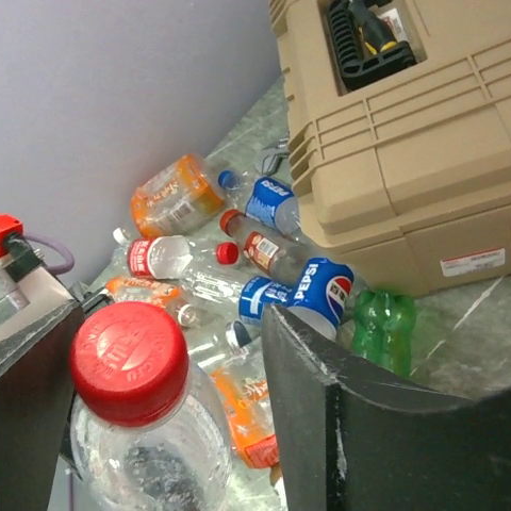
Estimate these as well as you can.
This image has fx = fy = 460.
(1) Turned upside down by a half turn, would the image show the green bottle @ (383, 309) in its left half?
Solution: yes
(2) Which way, left or right, would I slide the gripper in a photo edit to move it away from the green bottle @ (383, 309)?
Solution: left
